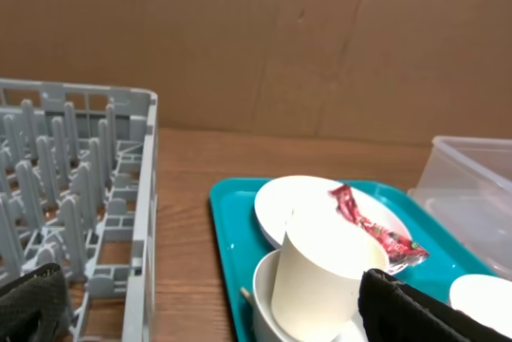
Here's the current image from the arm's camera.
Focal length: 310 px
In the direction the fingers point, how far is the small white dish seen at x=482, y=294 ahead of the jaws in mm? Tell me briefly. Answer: Still 125 mm.
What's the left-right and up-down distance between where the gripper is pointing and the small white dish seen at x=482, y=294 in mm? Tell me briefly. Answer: Shift it 238 mm to the right and 144 mm down.
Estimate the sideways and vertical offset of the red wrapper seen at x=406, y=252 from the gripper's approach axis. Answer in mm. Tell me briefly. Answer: Go 202 mm to the right and 144 mm down.
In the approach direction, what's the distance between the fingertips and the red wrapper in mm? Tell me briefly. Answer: 181 mm.
